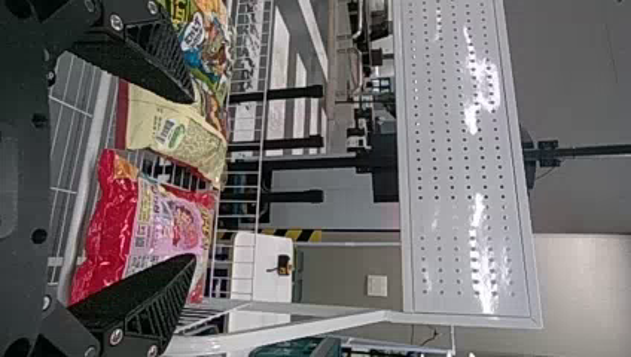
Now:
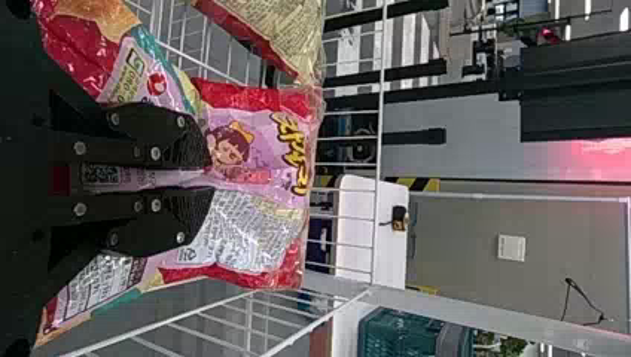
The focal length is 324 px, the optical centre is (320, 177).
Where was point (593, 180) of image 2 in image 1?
hidden
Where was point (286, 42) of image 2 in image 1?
[206, 168]
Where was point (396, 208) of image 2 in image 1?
[281, 257]
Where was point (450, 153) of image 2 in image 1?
[329, 209]
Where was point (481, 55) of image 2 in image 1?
[362, 120]
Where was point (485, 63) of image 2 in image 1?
[365, 127]
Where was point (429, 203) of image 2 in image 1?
[312, 251]
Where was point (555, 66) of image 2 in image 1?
[390, 151]
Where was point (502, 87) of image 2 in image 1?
[357, 163]
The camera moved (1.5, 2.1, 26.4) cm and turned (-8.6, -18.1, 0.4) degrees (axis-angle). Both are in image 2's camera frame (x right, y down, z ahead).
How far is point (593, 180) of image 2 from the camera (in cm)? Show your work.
Match in image 1: hidden, so can't triangulate
Depth by eye: about 152.9 cm
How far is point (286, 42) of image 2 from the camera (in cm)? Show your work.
Match in image 1: (206, 168)
Lens distortion: small
Without the rotation = (206, 168) rotated by (8.6, 18.1, -0.4) degrees = (312, 121)
Disparity in y = 121 - 42 = 79 px
Pixels from centre = 121 - 177 = -56 px
Depth = (focal length * move down - pixels from centre * move ahead) / disparity = (324 * 2.1 - (-56) * 26.4) / 79 = (680.4 - (-1478.4)) / 79 = 2158.8 / 79 = 27.3 cm
